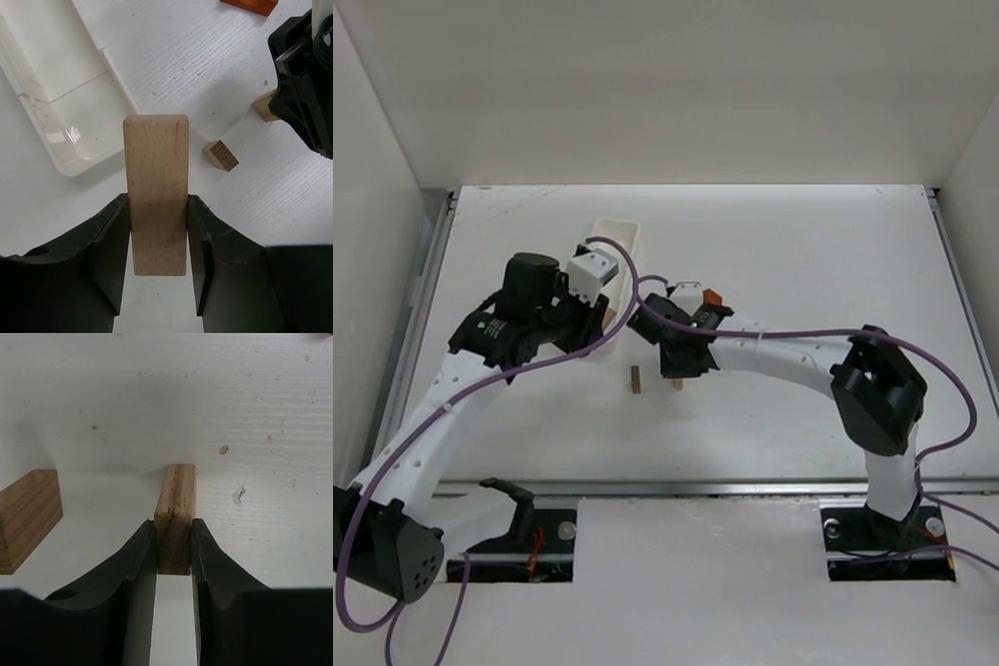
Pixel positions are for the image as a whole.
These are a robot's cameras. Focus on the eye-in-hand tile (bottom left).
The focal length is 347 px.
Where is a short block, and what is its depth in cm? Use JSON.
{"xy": [176, 499], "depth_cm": 14.8}
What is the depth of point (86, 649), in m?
0.052
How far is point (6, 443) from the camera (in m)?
0.190
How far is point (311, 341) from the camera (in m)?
0.165
